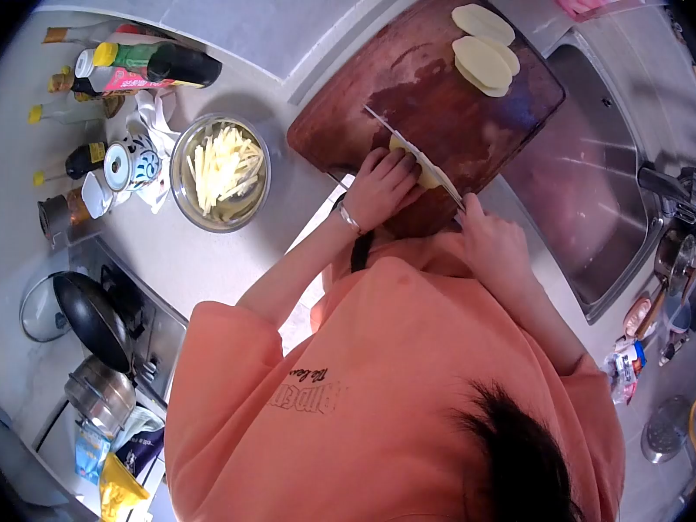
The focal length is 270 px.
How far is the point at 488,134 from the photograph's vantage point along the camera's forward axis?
1.031 ft

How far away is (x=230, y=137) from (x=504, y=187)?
1.476 feet

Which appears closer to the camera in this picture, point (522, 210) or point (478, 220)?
point (478, 220)

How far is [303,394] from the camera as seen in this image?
0.568 ft

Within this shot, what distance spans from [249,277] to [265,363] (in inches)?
10.64

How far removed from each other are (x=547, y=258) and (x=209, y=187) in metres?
0.62

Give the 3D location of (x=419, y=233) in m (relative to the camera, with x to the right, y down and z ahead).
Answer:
(0.107, -0.041, 0.391)

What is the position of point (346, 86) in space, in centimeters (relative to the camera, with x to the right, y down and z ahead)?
(-0.2, -23.9, 31.1)

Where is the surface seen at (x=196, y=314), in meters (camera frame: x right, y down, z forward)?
(-0.190, 0.066, 0.293)

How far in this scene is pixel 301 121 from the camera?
34.1cm

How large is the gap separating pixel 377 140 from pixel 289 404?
0.33 metres

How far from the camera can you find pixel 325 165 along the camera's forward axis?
1.204ft

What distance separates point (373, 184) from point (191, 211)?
0.970 ft

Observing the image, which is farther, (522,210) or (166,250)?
(166,250)

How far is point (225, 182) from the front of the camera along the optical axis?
38.2cm

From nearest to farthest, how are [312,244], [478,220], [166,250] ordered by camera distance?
1. [478,220]
2. [312,244]
3. [166,250]

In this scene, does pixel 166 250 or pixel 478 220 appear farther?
pixel 166 250

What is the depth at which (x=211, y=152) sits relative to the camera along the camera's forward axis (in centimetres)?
36.1

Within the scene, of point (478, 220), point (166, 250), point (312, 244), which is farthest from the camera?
point (166, 250)

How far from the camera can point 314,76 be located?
309 mm

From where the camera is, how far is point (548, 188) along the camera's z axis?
49.9 centimetres

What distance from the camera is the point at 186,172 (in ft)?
1.22

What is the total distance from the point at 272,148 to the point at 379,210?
204 millimetres
